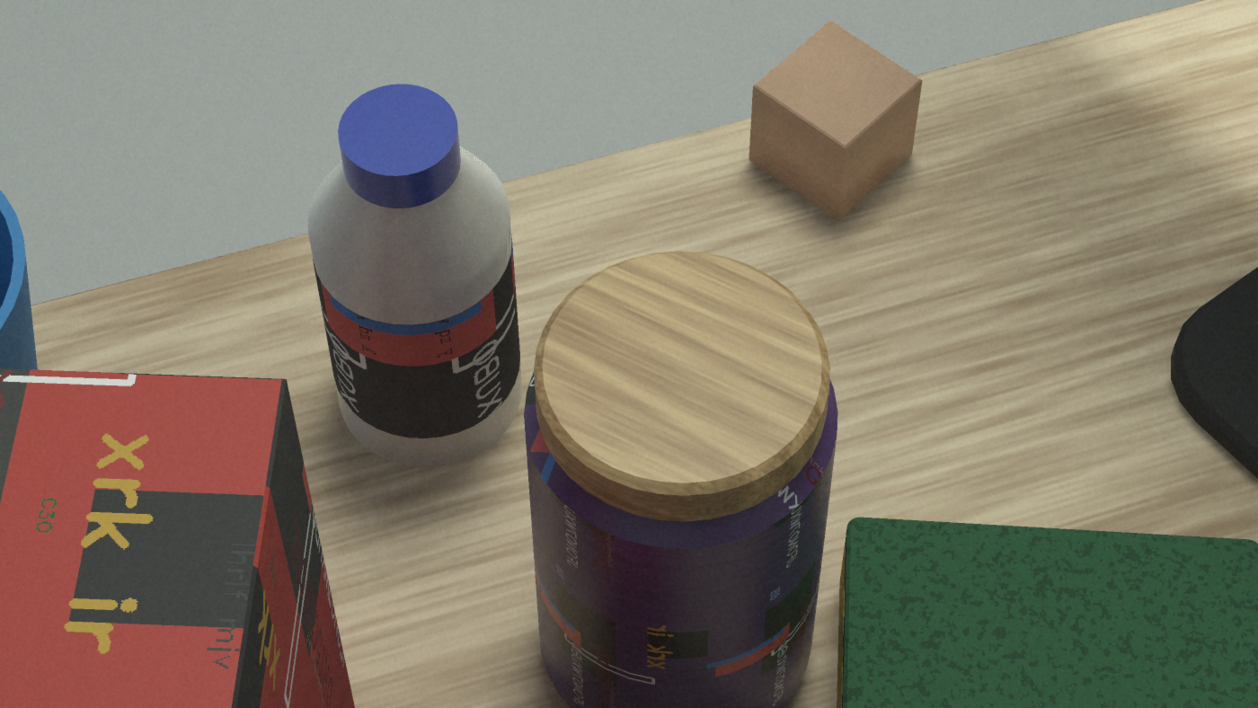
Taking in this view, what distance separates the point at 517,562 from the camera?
68.2cm

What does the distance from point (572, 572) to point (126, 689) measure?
0.14 metres

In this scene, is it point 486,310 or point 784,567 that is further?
point 486,310

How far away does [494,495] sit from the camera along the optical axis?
69.5cm

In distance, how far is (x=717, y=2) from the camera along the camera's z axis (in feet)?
5.74

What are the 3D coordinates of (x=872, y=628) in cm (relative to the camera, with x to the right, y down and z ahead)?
(6.2, 7.0, 63.4)

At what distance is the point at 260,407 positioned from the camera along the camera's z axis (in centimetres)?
51.2

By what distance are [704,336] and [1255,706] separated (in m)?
0.18

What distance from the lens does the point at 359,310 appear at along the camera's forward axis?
0.64m

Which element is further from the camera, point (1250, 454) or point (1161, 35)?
point (1161, 35)

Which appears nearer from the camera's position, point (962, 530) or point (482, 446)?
point (962, 530)

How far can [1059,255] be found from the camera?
74.2 centimetres

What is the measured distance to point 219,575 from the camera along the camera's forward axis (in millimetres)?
489

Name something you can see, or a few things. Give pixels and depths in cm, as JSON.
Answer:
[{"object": "bottle", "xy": [416, 282], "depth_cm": 63.2}]

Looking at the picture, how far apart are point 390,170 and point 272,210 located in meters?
1.05

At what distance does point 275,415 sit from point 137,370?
0.22m

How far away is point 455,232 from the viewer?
2.071 feet

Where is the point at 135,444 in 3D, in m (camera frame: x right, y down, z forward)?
(-0.101, 0.018, 0.507)
